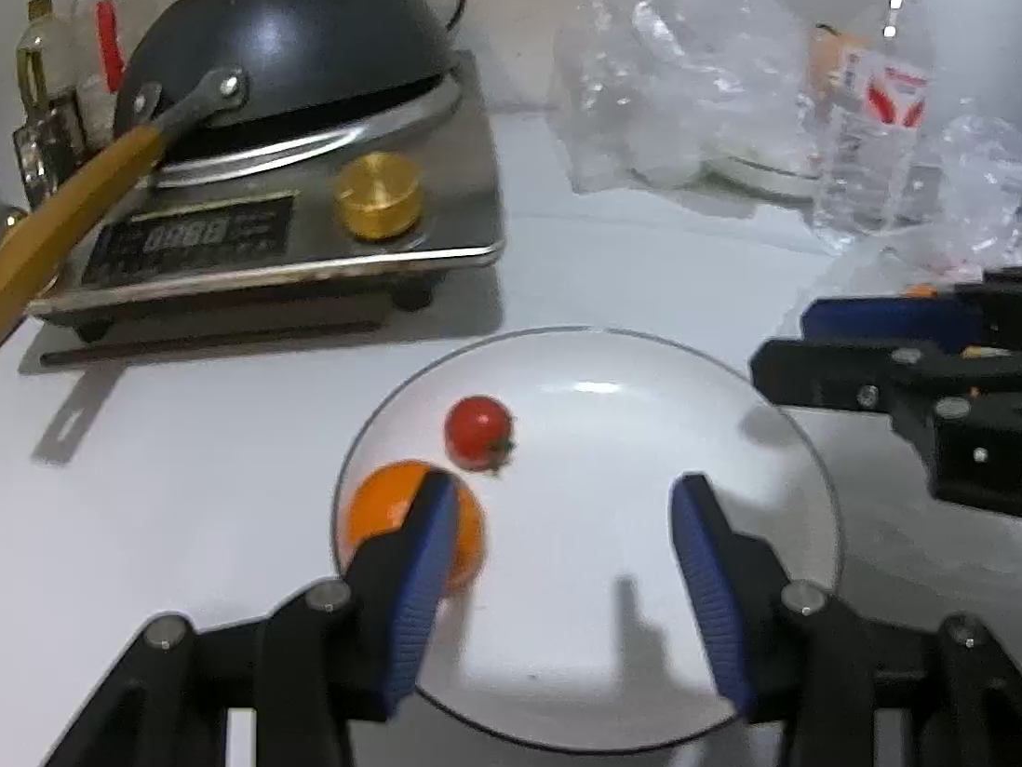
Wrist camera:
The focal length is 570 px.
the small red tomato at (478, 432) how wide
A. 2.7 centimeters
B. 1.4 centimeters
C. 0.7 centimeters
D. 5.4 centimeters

A. 2.7 centimeters

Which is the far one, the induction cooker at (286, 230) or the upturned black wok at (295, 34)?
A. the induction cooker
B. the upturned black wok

B. the upturned black wok

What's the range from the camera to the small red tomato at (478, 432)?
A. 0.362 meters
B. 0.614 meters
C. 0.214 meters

C. 0.214 meters

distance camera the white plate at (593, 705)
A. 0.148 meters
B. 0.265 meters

A. 0.148 meters

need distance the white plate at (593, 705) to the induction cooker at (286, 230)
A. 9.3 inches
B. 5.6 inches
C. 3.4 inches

A. 9.3 inches

